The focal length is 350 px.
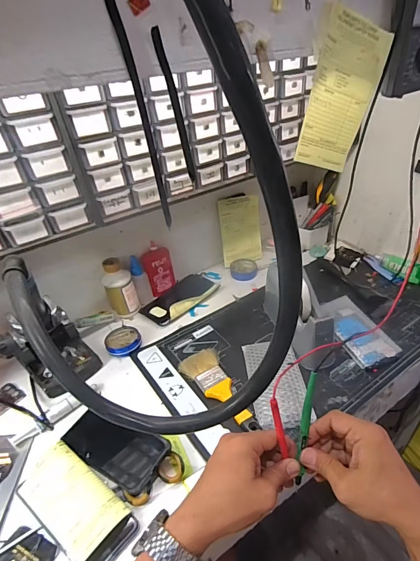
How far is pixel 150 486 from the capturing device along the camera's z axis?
45.0 cm

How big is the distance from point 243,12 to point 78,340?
0.542 meters

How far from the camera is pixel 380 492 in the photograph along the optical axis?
28.8 cm

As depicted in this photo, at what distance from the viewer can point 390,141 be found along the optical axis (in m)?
0.697

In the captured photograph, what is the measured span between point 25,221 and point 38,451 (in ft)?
1.082

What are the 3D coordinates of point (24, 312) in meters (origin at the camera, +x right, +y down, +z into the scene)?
(-0.172, 0.035, 0.366)

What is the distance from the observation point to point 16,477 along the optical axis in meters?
0.501

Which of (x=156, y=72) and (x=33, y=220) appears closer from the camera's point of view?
(x=156, y=72)

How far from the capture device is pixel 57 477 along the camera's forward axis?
47.0 centimetres

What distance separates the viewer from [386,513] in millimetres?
281

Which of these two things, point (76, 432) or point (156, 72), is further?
point (76, 432)

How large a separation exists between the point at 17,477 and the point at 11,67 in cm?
48.9

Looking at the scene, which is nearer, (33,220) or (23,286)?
(23,286)

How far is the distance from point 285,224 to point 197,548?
0.293m

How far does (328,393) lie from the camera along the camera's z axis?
534mm

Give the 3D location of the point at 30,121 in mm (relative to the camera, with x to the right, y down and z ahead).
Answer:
(-199, -176, 471)

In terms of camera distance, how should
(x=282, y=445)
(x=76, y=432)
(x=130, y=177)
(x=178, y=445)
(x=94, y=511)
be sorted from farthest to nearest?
1. (x=76, y=432)
2. (x=130, y=177)
3. (x=178, y=445)
4. (x=94, y=511)
5. (x=282, y=445)

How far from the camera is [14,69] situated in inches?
11.22

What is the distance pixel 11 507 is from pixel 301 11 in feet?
2.182

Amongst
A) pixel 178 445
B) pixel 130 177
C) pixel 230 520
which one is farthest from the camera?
pixel 130 177

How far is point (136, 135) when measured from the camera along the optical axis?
53.8 centimetres

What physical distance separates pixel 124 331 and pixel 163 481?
301 millimetres

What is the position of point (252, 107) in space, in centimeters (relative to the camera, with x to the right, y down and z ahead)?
(2.7, -9.5, 21.2)
